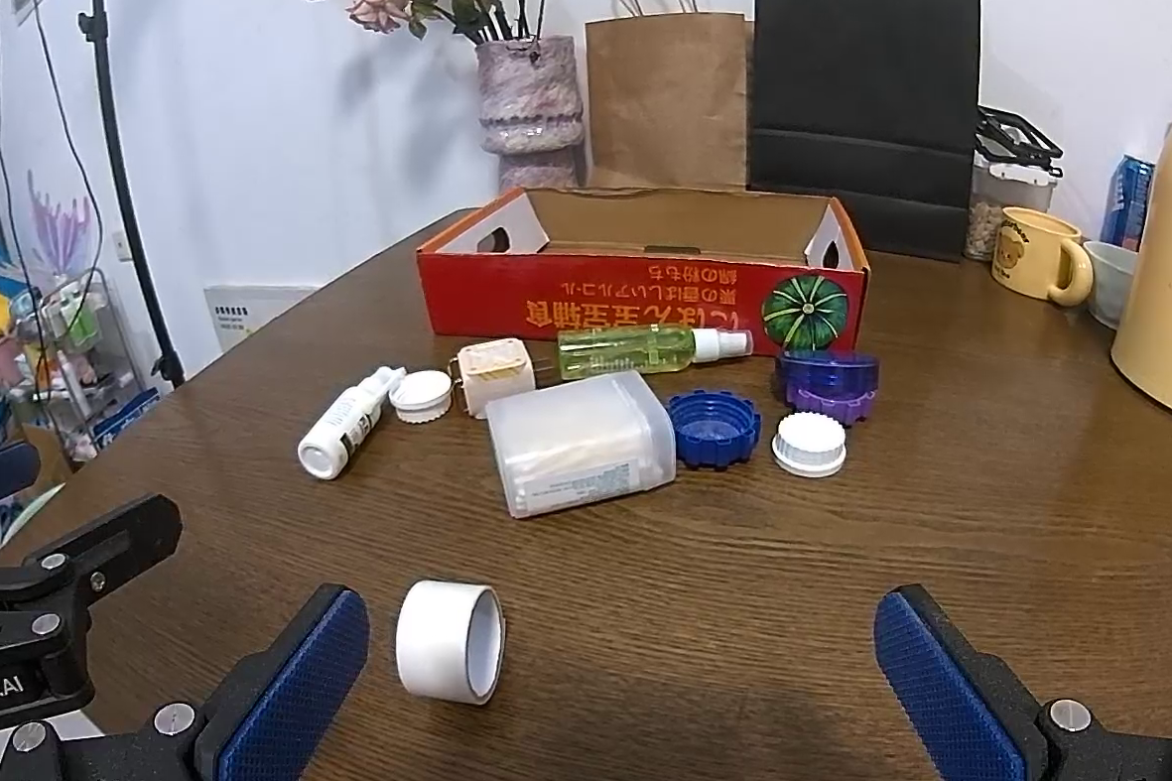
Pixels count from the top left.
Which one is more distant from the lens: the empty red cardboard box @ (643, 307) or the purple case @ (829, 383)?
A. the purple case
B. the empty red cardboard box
B
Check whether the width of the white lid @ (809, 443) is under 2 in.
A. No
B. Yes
B
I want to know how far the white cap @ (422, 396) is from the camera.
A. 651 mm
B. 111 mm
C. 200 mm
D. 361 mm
D
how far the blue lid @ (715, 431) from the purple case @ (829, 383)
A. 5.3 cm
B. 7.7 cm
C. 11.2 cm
B
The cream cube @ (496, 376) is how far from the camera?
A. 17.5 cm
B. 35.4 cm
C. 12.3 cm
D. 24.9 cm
B
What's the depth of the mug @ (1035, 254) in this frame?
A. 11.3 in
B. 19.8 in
B
